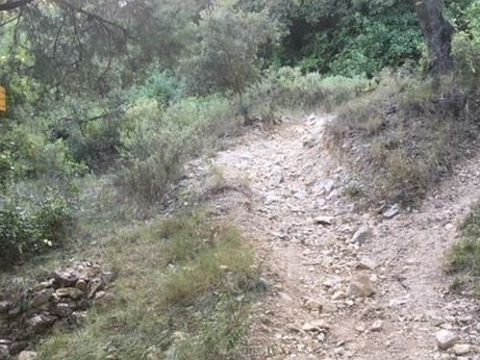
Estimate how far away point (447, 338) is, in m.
3.758
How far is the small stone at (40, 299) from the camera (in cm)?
543.0
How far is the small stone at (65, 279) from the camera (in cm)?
566.4
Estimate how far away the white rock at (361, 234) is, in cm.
572.3
